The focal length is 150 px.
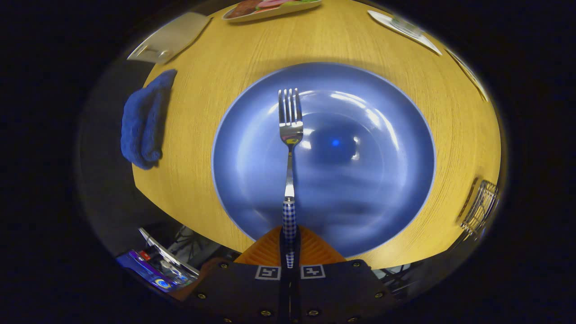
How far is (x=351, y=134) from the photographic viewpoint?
0.13 m

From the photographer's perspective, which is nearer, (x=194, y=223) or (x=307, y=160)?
(x=307, y=160)

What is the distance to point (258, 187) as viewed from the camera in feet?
0.48

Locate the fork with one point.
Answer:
(289, 134)

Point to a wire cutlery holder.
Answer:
(481,208)

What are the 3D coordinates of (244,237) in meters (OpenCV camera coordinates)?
(-0.067, 0.113, 0.178)

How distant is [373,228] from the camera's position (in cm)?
12.3

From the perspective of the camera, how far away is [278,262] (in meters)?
0.08

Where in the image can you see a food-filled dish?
[270, 8]

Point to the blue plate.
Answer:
(252,180)

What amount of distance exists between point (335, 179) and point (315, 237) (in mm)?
65

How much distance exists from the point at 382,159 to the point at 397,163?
0.058ft

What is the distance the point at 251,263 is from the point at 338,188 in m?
0.11

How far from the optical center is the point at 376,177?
5.15 inches

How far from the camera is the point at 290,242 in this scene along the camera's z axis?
0.373 feet

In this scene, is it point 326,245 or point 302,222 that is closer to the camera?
point 326,245

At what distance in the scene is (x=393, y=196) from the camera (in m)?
0.12

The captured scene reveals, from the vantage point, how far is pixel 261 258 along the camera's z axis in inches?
3.21

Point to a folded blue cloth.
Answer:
[143,121]

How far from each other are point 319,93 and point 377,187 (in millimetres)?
121

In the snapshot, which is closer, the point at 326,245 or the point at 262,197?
the point at 326,245

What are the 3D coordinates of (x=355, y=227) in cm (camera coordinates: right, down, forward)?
(6.6, 7.0, 13.2)
